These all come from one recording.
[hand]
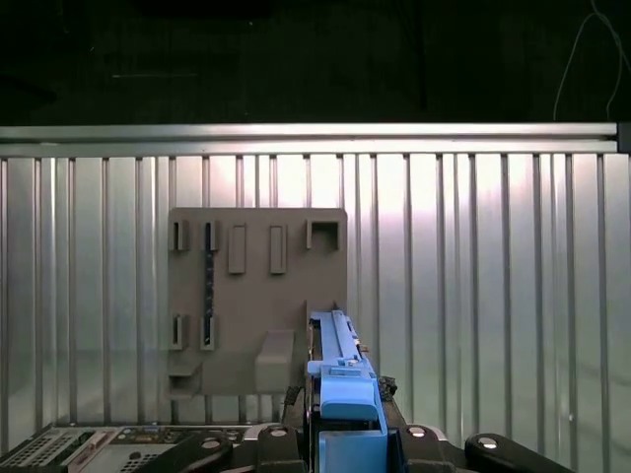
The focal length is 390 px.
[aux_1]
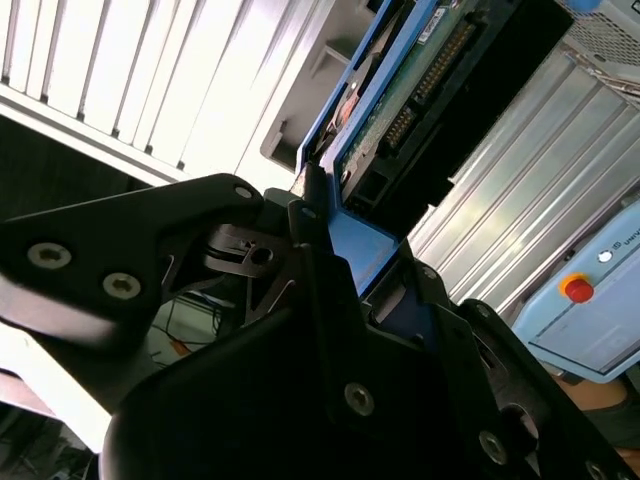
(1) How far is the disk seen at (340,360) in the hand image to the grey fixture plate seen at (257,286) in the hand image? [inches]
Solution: The distance is about 11.6 in.
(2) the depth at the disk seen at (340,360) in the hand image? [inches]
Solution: Close to 6.5 in.
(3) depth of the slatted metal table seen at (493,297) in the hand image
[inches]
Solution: Approximately 18.3 in.
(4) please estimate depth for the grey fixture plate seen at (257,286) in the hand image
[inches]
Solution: 17.6 in, roughly.
